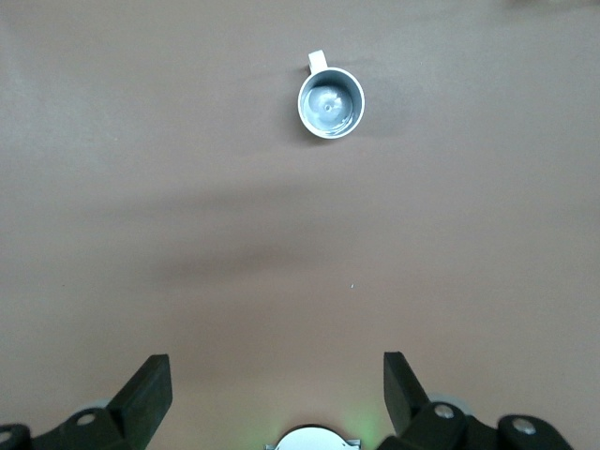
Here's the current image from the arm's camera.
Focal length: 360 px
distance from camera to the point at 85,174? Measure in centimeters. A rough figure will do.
58
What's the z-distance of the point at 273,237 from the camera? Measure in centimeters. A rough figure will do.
59
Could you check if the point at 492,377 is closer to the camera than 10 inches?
No
